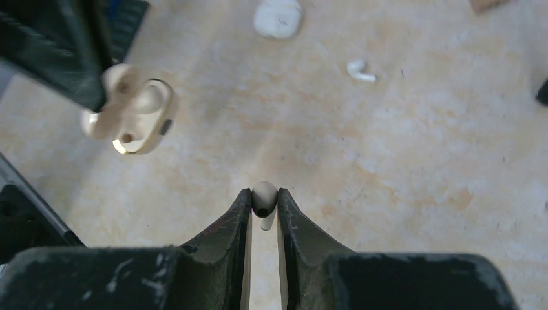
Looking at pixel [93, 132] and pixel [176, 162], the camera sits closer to pixel [93, 132].
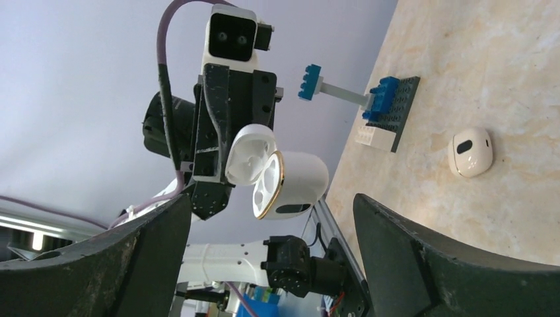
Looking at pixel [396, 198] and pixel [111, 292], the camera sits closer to pixel [111, 292].
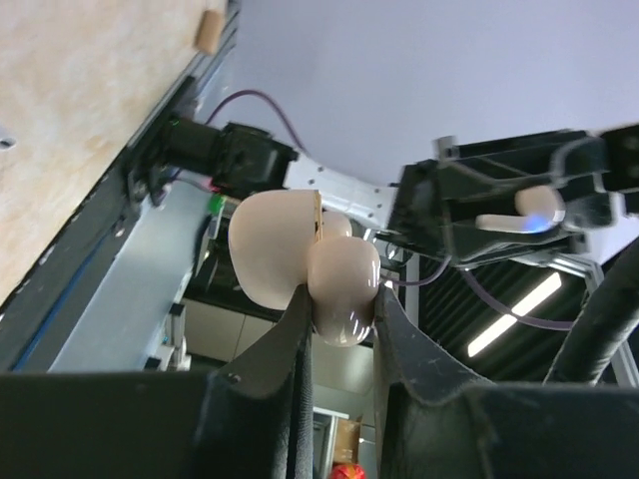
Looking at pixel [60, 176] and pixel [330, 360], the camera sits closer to pixel [60, 176].
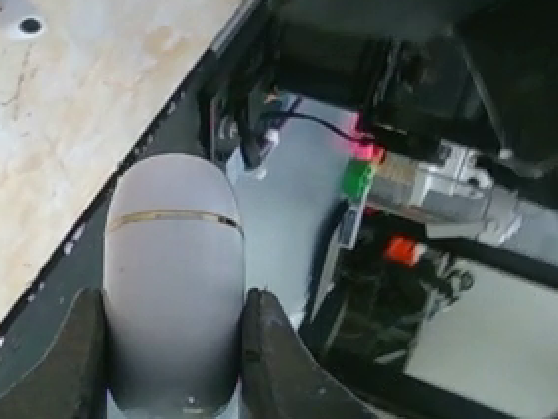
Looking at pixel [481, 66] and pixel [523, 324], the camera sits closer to pixel [481, 66].
